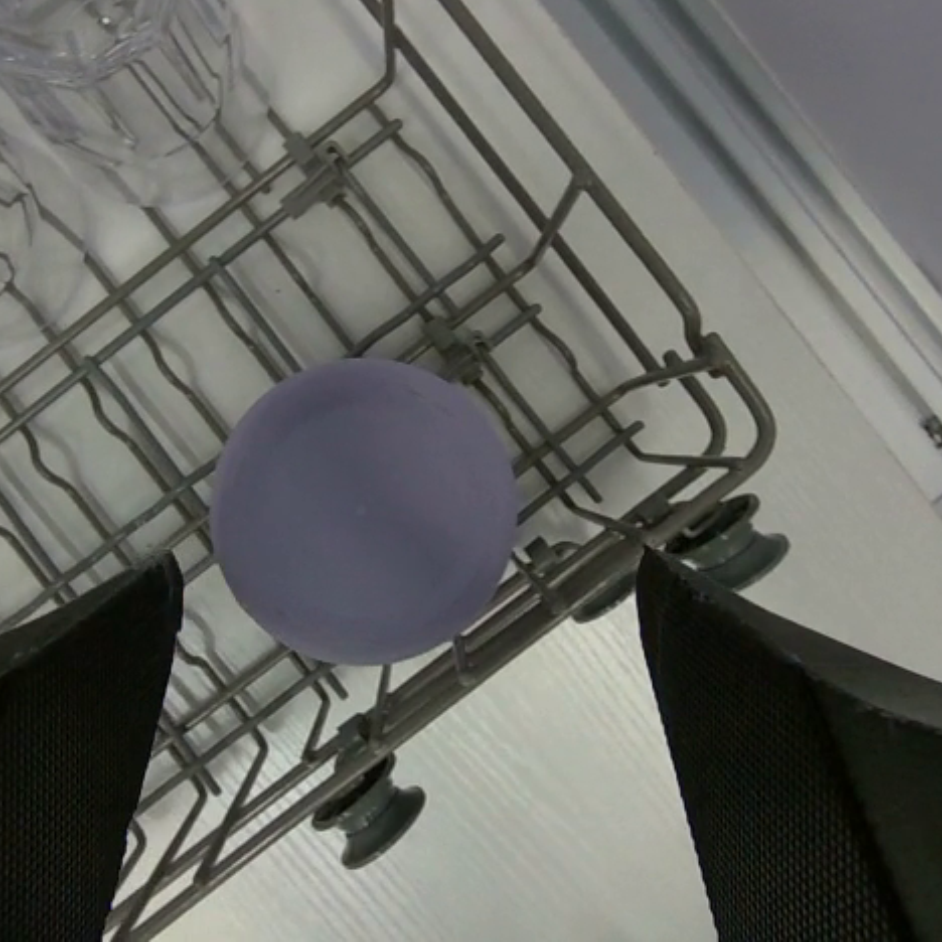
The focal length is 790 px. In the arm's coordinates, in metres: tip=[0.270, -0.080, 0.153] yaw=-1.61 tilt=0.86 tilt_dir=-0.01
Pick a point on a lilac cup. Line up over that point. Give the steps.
Lilac cup: at (361, 508)
Where the gripper would land: (405, 568)
Gap right in the image ≈ -0.008 m
Gap up in the image ≈ 0.012 m
Image right, in the arm's axes = (cos(yaw), sin(yaw)) = (cos(-1.61), sin(-1.61)) = (-0.039, -0.999)
Image up, in the arm's axes = (-sin(yaw), cos(yaw)) = (0.999, -0.039)
Move = gap right × image right + gap up × image up = -0.008 × (-0.039, -0.999) + 0.012 × (0.999, -0.039) = (0.012, 0.008) m
Goal = tip + move = (0.270, -0.080) + (0.012, 0.008) = (0.282, -0.072) m
Length of the move = √(0.012² + 0.008²) = 0.014 m
Lined up already (within 0.02 m)? 0.014 < 0.02, so yes
